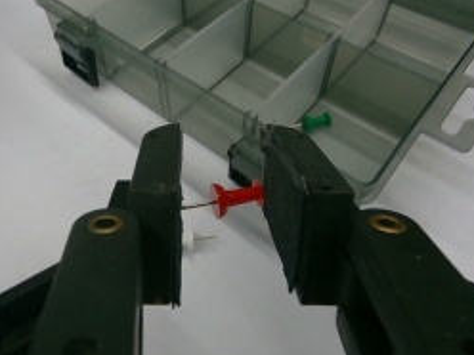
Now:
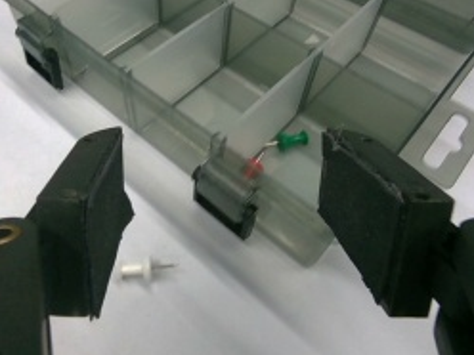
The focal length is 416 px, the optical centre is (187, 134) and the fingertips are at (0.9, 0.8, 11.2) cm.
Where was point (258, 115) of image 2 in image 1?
[282, 101]
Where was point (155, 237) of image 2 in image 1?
[195, 212]
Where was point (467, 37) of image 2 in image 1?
out of view
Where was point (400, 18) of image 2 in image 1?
[411, 4]
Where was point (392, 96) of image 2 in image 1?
[407, 73]
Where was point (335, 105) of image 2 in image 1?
[353, 88]
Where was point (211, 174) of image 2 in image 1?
[245, 150]
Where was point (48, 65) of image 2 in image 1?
[85, 64]
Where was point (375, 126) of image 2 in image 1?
[390, 105]
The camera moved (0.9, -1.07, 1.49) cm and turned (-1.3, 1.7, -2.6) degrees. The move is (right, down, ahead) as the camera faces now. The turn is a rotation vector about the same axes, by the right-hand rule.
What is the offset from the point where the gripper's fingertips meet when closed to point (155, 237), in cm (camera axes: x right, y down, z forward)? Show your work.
Match in image 1: (195, 212)
Lens distortion: small
With the camera's turn undone = (195, 212) rotated by (1.3, -1.7, 2.6) degrees = (179, 202)
Disparity in y = 202 − 237 = -35 px
Pixels from centre = 202 − 134 = 68 px
Depth = (focal length × move down − pixels from centre × move ahead) / disparity = (416 × (-1.07) − 68 × 1.49) / (-35) = (-445.12 − 101.32) / (-35) = -546.44 / (-35) = 15.6 cm
Right of the camera = (x − centre x) × depth / focal length = (155 − 187) × 15.6 / 416 = -1.2 cm
Down from the camera = (y − centre y) × depth / focal length = (237 − 134) × 15.6 / 416 = 3.9 cm
Offset = (right, down, depth) − fingertips = (-1.2, 3.9, 15.6) − (0.9, 0.8, 11.2) = (-2.1, 3.1, 4.4) cm
Would the fingertips close on that exact spot? no
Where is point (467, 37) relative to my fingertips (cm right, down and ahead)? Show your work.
Match in image 1: out of view, so can't triangulate
Estimated depth ≈ 18.8 cm
Right of the camera = (x − centre x) × depth / focal length = (467 − 187) × 18.8 / 416 = 12.7 cm
Down from the camera = (y − centre y) × depth / focal length = (37 − 134) × 18.8 / 416 = -4.4 cm
Offset = (right, down, depth) − fingertips = (12.7, -4.4, 18.8) − (0.9, 0.8, 11.2) = (11.8, -5.2, 7.6) cm
Would the fingertips close on that exact spot? no
